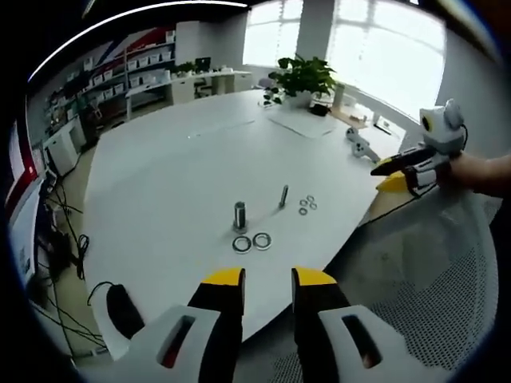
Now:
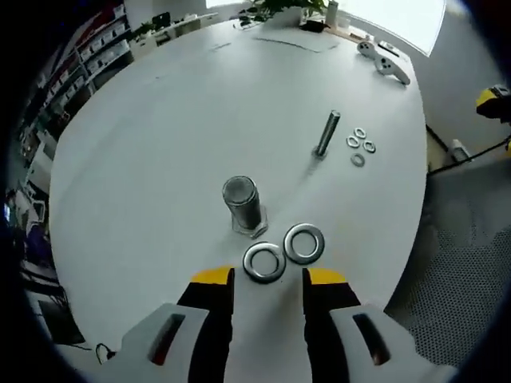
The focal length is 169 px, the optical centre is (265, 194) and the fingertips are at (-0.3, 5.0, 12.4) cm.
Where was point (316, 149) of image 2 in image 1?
[280, 202]
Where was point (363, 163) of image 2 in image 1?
[306, 213]
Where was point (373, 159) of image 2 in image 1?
[312, 212]
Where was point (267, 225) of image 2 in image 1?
[248, 229]
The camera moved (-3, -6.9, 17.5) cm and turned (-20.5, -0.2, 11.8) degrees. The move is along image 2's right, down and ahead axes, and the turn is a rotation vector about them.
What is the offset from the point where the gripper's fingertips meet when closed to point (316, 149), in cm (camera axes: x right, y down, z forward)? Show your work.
Same point in image 1: (280, 202)
Lens distortion: small
Without the rotation = (280, 202) rotated by (20.5, 0.2, -11.8) degrees = (276, 137)
Shift in x = 276 - 316 = -40 px
Pixels from centre = 276 - 265 = 11 px
Depth = (focal length · move right - pixels from centre · move ahead) / shift = (169 · (-3) - 11 · 17.5) / (-40) = (-507 - 192.5) / (-40) = -699.5 / (-40) = 17.5 cm
Right of the camera ≈ 5.6 cm
Down from the camera ≈ -4.9 cm
From the fingertips = (right, down, depth) - fingertips = (5.6, -4.9, 17.5) - (-0.3, 5.0, 12.4) = (5.9, -9.9, 5.1) cm
Between the fingers? no
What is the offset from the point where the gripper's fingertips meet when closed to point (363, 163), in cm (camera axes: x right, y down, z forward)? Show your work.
Same point in image 1: (306, 213)
Lens distortion: too large to triangulate
Estimated depth ≈ 17.3 cm
Right of the camera ≈ 11.6 cm
Down from the camera ≈ -3.7 cm
From the fingertips = (right, down, depth) - fingertips = (11.6, -3.7, 17.3) - (-0.3, 5.0, 12.4) = (11.9, -8.7, 4.9) cm
Between the fingers? no
